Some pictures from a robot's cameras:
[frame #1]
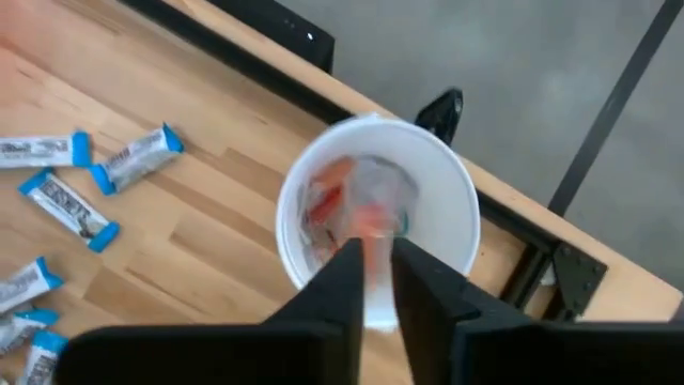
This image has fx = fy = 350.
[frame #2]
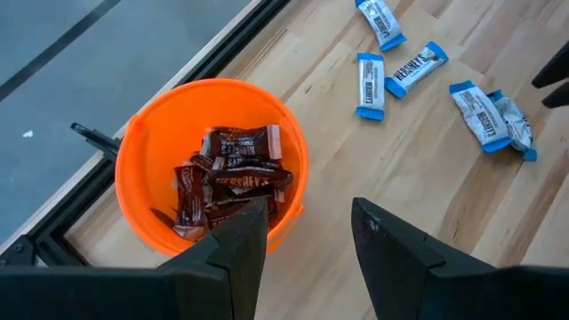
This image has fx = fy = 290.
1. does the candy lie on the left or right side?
Right.
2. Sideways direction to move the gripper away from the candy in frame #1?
Right.
